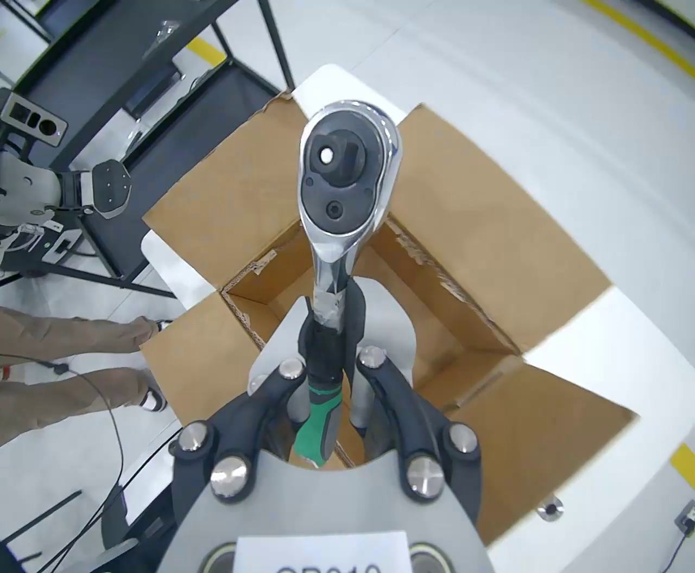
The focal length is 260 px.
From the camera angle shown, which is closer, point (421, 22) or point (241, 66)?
point (241, 66)

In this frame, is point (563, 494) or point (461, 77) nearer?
point (563, 494)

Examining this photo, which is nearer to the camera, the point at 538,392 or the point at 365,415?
the point at 365,415

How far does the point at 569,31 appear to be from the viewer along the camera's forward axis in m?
1.240

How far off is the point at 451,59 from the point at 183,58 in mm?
1441

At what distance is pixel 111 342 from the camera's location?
89.8cm

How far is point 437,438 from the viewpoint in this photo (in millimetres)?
70

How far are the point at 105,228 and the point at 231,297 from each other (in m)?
0.848

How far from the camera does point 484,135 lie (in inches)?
46.99

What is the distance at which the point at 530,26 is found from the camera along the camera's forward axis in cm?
127.3

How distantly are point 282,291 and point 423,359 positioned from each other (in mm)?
276

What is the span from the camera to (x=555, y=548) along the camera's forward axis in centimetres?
36.8

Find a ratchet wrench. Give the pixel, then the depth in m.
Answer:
[347, 162], 0.081 m

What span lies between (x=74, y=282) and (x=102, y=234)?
0.615 meters

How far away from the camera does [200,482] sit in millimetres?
59

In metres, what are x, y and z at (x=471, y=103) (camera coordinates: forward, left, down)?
(1.225, -0.638, -0.895)

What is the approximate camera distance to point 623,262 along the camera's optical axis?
3.394 feet

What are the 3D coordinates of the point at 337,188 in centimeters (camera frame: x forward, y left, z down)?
(8.8, 0.2, -3.2)
